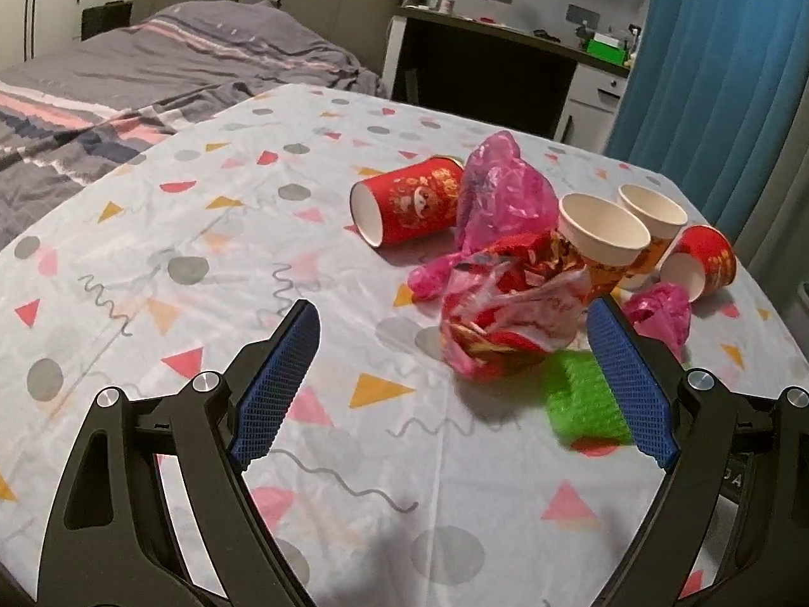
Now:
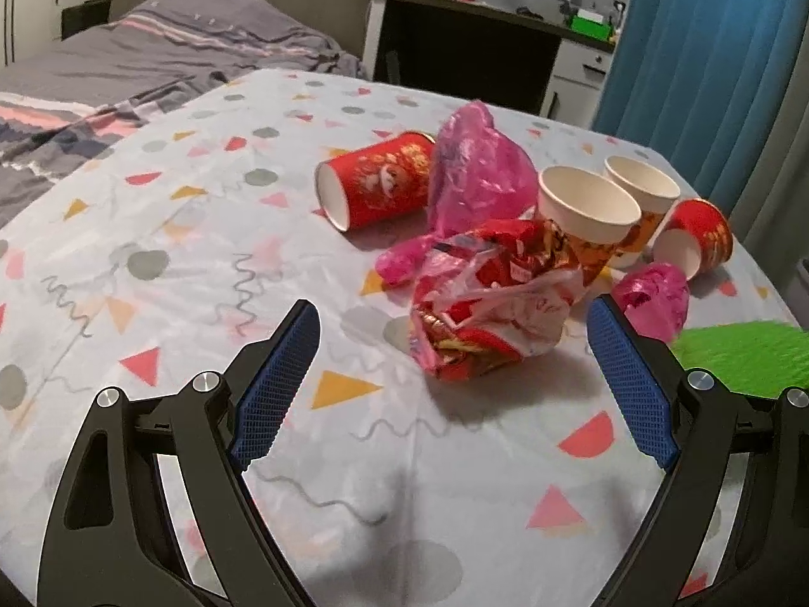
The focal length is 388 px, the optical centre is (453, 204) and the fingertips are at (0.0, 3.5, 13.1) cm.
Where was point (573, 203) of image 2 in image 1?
[589, 228]
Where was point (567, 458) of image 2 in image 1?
[579, 457]
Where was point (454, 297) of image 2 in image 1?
[479, 306]
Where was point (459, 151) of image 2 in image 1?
[487, 178]
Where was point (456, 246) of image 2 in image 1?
[475, 264]
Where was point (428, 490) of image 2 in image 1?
[455, 482]
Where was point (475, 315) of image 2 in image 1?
[499, 321]
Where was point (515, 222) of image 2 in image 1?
[526, 236]
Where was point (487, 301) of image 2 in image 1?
[509, 307]
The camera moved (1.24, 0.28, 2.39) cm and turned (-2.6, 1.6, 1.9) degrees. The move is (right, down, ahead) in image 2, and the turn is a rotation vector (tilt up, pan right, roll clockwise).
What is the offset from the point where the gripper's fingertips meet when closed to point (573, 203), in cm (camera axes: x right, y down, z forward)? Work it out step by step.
Match in image 1: (589, 228)
Lens distortion: small
With the camera's turn undone = (589, 228) rotated by (2.6, -1.6, -1.9) degrees = (577, 206)
Parallax in x = 577 - 573 = 4 px, too small to triangulate
Depth by eye ≈ 26.5 cm
Right of the camera ≈ 8.5 cm
Down from the camera ≈ 0.0 cm
Offset = (right, down, depth) - fingertips = (8.5, 0.0, 26.5) - (0.0, 3.5, 13.1) = (8.5, -3.5, 13.4) cm
If I closed now, would that point be between the fingertips? no
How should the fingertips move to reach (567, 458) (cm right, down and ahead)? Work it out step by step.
Match in image 1: (579, 457)
Lens distortion: too large to triangulate
Depth by eye ≈ 15.9 cm
Right of the camera ≈ 5.8 cm
Down from the camera ≈ 12.9 cm
Offset = (right, down, depth) - fingertips = (5.8, 12.9, 15.9) - (0.0, 3.5, 13.1) = (5.8, 9.4, 2.8) cm
If I closed now, would that point be between the fingertips? no
